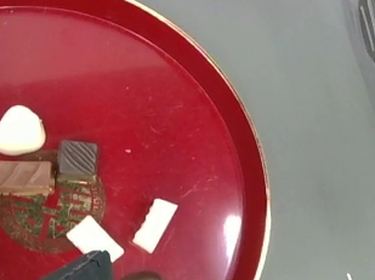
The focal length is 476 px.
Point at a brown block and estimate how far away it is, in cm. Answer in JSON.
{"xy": [26, 177], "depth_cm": 30.4}
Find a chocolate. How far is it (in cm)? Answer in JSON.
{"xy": [95, 238], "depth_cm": 31.5}
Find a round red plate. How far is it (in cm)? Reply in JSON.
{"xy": [176, 91], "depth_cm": 36.2}
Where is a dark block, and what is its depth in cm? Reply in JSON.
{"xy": [77, 160], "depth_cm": 31.5}
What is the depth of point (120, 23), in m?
0.351
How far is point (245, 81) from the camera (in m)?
0.389
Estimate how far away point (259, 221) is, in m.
0.354
